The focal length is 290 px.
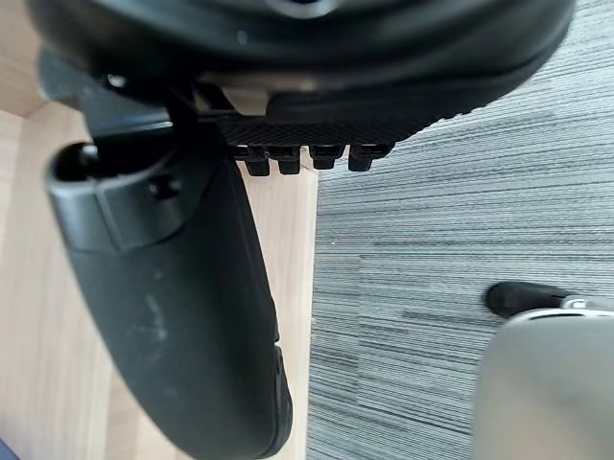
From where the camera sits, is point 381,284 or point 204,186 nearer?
point 204,186

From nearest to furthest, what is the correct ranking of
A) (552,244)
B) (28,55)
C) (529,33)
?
(529,33)
(28,55)
(552,244)

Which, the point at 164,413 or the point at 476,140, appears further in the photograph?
the point at 476,140

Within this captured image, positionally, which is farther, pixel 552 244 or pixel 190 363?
pixel 552 244

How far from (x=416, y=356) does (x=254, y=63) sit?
624 millimetres

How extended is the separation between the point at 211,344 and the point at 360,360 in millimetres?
627

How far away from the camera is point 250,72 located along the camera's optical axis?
0.048 m

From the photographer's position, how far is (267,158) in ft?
0.388

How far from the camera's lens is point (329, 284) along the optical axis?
2.238 feet

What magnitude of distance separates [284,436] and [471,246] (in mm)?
549

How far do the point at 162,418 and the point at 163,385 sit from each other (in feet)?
0.038

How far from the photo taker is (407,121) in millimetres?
70

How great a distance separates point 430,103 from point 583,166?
601mm

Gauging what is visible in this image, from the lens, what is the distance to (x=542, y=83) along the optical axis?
51.8cm

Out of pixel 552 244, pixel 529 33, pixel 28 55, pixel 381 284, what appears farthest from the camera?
pixel 381 284

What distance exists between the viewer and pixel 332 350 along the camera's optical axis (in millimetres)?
657

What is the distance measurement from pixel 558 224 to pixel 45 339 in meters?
0.732

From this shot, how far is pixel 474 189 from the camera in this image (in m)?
0.554

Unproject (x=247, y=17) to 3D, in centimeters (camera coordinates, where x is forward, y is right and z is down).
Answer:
(4.1, -0.9, -3.0)

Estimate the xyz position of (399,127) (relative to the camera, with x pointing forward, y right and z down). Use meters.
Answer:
(0.075, 0.023, -0.027)

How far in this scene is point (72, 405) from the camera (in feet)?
0.889

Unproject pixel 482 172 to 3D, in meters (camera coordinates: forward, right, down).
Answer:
(0.552, 0.323, -0.116)

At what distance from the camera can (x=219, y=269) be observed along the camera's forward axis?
0.194ft
